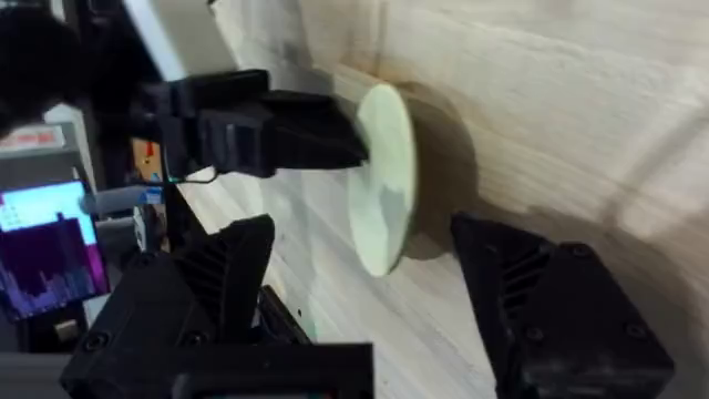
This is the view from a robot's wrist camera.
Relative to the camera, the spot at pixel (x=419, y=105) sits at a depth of nine inches.
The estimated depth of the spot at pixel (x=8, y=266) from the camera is fifty-nine inches.
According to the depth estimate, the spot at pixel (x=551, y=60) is seven inches from the camera.
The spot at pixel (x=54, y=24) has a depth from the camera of eleven inches.
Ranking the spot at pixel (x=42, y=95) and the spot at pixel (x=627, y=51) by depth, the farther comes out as the spot at pixel (x=42, y=95).
